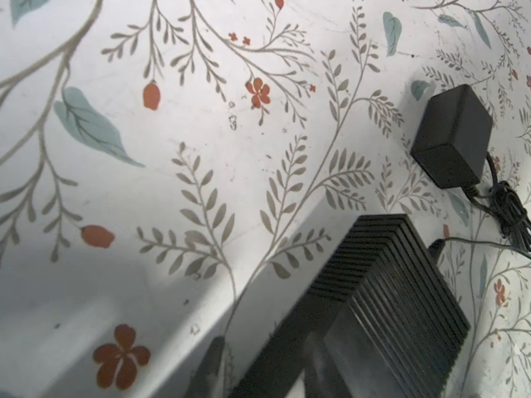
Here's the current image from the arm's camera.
the small black adapter at pixel (457, 123) width estimate ... 41mm
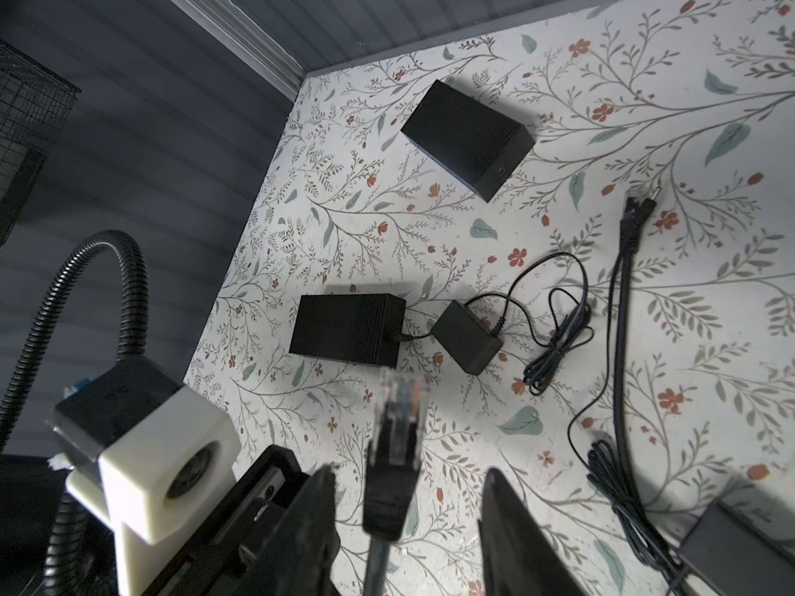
the power adapter at pixel (457, 331) width estimate ... 35mm
